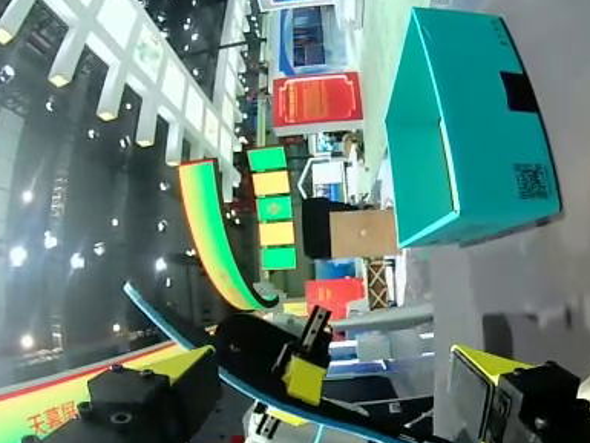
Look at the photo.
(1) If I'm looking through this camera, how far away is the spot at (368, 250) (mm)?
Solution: The depth is 4956 mm.
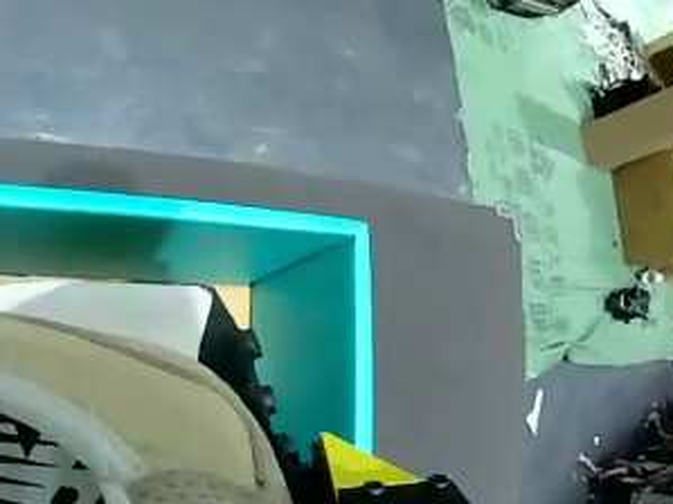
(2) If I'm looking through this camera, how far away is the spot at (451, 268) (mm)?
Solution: The depth is 411 mm.
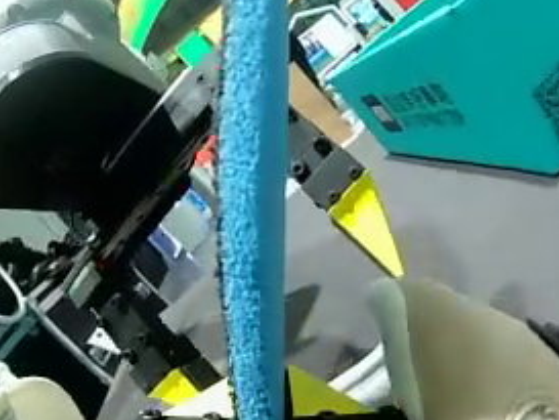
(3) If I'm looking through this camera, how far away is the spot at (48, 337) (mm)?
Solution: The depth is 1834 mm.
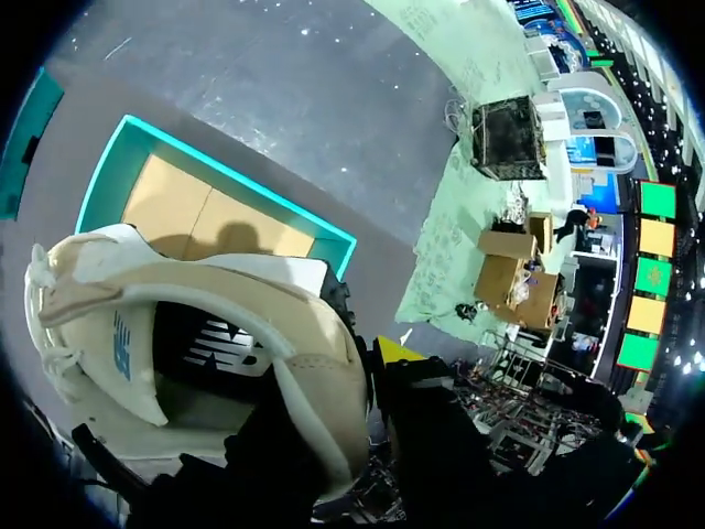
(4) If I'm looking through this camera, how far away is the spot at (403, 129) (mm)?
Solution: The depth is 1472 mm.
